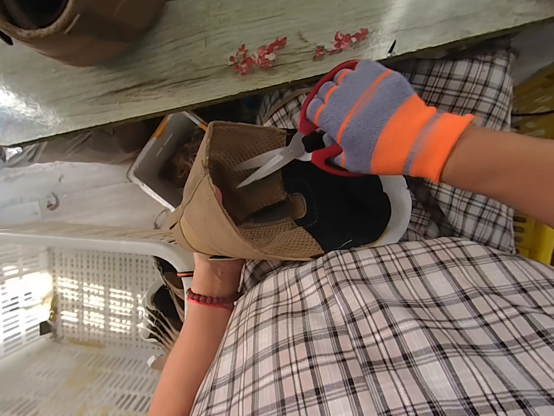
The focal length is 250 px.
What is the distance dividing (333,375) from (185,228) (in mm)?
200

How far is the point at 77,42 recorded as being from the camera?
0.224 metres

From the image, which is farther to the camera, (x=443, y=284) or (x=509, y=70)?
(x=509, y=70)

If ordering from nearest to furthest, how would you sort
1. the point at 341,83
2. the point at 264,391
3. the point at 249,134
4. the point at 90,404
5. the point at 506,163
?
1. the point at 264,391
2. the point at 506,163
3. the point at 341,83
4. the point at 249,134
5. the point at 90,404

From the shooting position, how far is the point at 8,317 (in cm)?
89.7

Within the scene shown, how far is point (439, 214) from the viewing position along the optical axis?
34.7 centimetres

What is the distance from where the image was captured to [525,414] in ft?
0.385

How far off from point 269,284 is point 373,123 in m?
0.177

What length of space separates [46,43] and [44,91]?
17.2cm

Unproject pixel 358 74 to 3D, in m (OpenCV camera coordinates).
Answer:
(0.078, -0.127, 0.241)

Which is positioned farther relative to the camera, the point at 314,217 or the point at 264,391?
the point at 314,217

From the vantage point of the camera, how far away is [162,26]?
0.325 m

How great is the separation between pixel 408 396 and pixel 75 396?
1088 millimetres

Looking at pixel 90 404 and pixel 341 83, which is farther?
pixel 90 404

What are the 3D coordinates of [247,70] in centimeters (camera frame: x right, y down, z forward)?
(-3.7, -17.1, 31.5)

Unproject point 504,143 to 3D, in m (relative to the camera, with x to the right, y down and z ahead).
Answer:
(0.183, -0.052, 0.204)

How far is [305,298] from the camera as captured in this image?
0.664 feet

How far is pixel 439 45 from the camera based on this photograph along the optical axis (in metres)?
0.295

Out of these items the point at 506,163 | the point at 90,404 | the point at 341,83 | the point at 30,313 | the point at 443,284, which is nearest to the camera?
the point at 443,284

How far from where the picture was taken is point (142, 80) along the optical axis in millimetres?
328

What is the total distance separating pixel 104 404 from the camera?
77.2 cm

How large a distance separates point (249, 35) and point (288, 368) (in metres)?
0.352

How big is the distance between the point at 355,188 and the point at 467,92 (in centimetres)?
18.0
